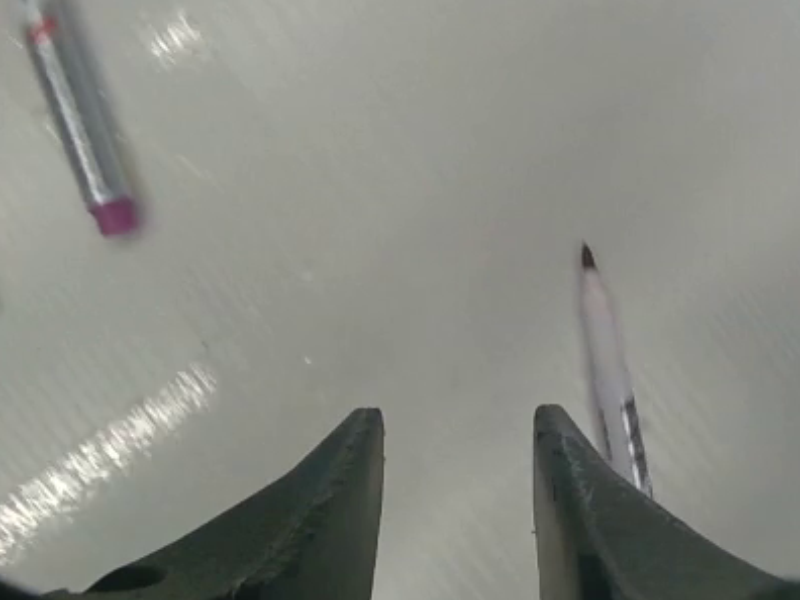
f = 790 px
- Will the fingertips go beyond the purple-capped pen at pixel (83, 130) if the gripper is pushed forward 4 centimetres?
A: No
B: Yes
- A: No
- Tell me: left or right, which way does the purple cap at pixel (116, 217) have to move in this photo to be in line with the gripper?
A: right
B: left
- A: right
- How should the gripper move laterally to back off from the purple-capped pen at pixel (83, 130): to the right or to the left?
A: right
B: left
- A: right
